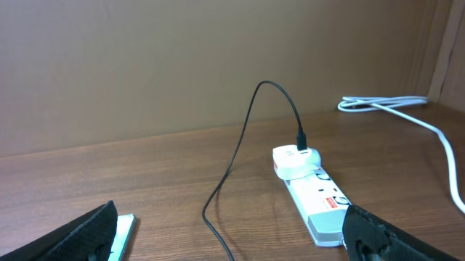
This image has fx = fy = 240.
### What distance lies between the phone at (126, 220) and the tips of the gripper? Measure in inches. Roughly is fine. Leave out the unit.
13

